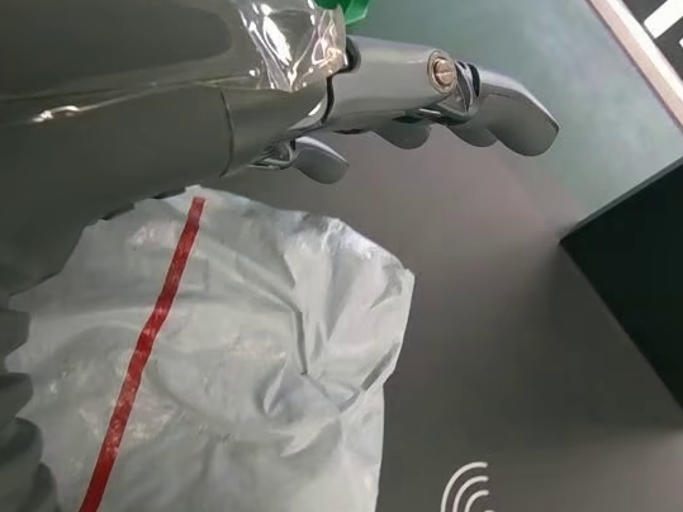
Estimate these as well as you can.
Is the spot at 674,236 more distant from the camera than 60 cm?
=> No
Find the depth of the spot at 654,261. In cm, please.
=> ~27.9 cm
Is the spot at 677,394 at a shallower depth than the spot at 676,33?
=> Yes
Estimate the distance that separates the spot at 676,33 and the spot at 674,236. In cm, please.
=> ~189.1 cm
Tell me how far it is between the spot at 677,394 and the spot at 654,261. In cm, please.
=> ~8.9 cm
